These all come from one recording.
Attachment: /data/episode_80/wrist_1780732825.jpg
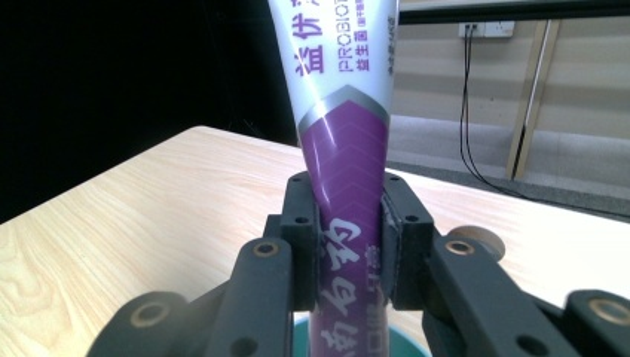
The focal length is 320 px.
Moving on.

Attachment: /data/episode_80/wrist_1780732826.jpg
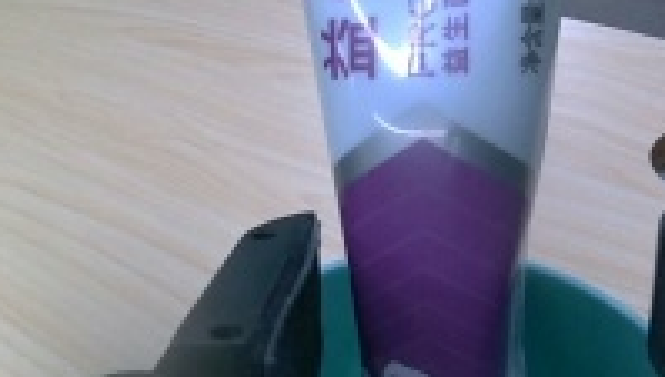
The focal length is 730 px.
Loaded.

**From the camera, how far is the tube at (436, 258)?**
7.6 cm

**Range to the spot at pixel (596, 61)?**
34.0 cm

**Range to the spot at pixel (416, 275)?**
7.7 cm

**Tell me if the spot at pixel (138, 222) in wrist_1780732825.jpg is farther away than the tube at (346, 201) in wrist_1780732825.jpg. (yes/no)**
yes

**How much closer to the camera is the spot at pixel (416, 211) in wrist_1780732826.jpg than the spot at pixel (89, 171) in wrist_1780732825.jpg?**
88.6 cm

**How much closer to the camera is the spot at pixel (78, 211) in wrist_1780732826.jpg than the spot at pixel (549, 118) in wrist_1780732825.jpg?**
79.7 cm

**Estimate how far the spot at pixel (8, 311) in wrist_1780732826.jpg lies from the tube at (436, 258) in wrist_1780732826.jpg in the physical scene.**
24.2 cm

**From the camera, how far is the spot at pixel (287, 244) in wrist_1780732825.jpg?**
7.1 cm

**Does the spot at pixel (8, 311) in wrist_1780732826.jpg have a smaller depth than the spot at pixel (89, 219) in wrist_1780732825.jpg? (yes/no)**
yes

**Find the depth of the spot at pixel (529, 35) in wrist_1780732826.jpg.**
7.4 cm

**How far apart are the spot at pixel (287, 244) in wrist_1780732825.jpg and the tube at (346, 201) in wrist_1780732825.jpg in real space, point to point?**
2.0 cm

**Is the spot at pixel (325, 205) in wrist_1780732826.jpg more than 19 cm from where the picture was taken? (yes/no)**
yes

